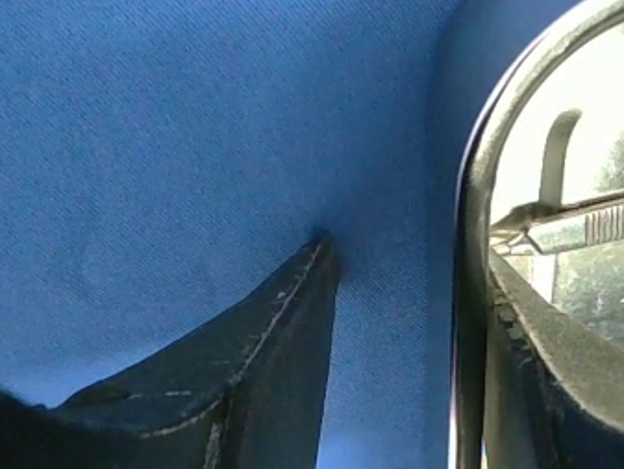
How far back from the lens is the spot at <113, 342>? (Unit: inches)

The depth is 6.1 inches.

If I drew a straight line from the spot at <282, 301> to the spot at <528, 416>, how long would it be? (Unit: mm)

That's roughly 43 millimetres.

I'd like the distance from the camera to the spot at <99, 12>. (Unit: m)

Estimated at 0.119 metres.

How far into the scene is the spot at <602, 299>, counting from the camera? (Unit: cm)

The spot at <602, 299> sits about 16.2 centimetres away.

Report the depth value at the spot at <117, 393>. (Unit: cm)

Roughly 7.5 centimetres.

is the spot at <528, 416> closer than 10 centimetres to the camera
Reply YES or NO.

YES

